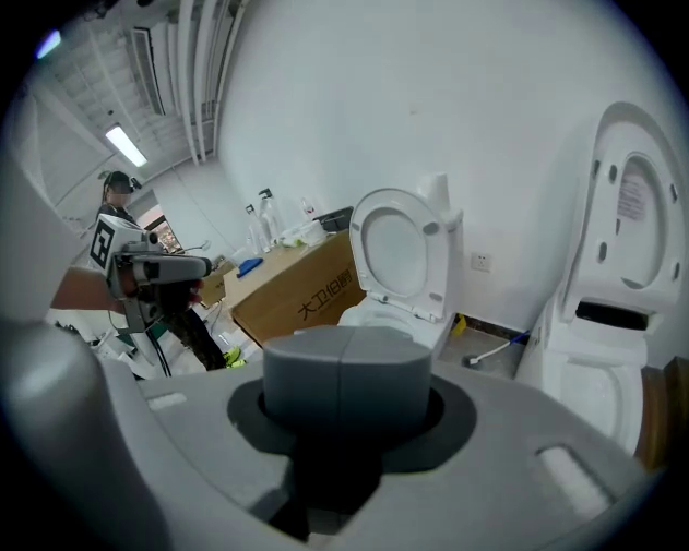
3D dist the toilet seen at (398, 268) to the spot at (418, 265) (cm) ... 8
the spot at (460, 156) depth (cm) ... 41
proximity winner the toilet seen at (398, 268) vs the spot at (202, 238) ... toilet seen at (398, 268)
the spot at (393, 188) → the spot at (419, 338) length (cm) ... 47
the spot at (418, 265) depth from viewpoint (cm) ... 46
the spot at (393, 188) camera range (cm) ... 39
